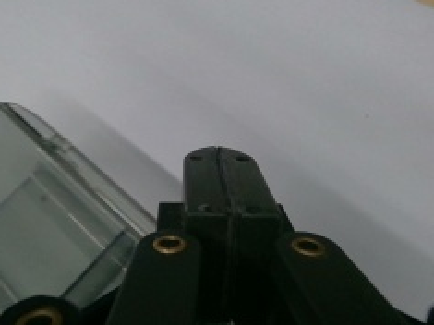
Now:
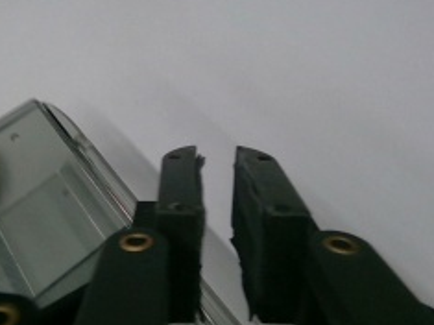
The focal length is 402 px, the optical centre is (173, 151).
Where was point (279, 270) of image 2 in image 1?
on the gripper
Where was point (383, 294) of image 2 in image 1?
on the gripper
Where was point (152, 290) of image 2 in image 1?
on the gripper
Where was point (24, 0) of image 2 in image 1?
out of view
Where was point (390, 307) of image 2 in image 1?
on the gripper
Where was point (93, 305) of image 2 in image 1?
on the gripper
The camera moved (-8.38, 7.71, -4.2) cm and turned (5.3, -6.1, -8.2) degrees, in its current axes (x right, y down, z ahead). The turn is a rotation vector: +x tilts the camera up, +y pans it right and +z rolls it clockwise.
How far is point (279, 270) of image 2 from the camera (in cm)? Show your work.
Same point in image 1: it moves with the camera, so can't triangulate
Depth ~ 7.5 cm
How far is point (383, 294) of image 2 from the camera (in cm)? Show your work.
Same point in image 1: it moves with the camera, so can't triangulate
Depth ~ 5.9 cm
